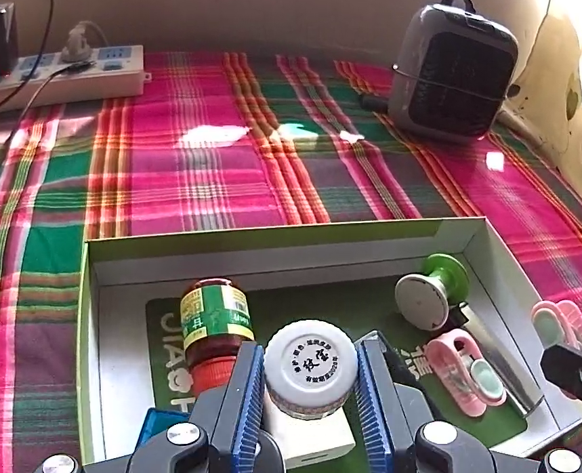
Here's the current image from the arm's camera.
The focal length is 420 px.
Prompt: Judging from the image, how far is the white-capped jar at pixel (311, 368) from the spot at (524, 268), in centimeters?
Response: 24.9

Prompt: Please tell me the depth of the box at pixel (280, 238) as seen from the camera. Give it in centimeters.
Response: 21.7

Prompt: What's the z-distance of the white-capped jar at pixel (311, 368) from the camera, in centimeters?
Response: 11.0

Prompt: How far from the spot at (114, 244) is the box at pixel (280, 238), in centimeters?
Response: 8.5

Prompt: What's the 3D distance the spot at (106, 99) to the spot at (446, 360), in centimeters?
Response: 34.4

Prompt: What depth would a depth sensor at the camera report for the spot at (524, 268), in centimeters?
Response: 28.7

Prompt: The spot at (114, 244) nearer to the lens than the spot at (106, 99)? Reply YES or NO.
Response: YES

